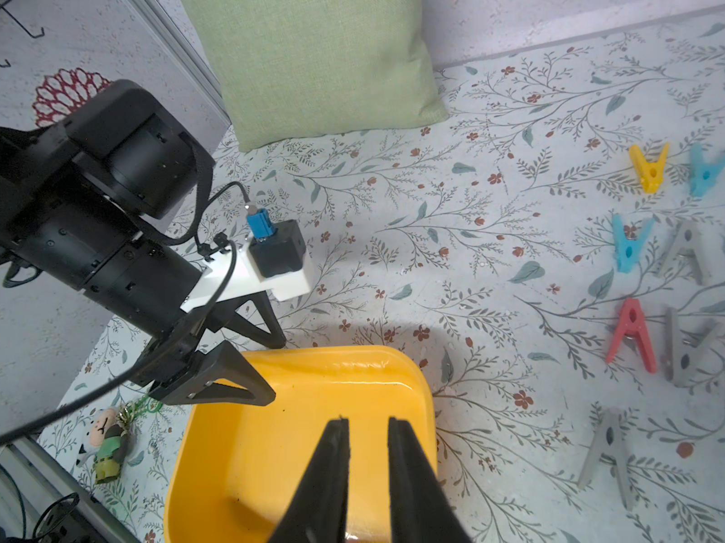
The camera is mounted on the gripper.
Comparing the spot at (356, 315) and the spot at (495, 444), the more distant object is the spot at (356, 315).
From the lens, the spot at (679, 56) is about 13.6in away.
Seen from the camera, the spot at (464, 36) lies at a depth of 19.7in.
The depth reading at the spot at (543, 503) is 9.0in.
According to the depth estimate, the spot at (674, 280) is 10.1in from the camera.
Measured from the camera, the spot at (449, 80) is 19.2in away.
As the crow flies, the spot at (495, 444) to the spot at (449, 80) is 19.1in.
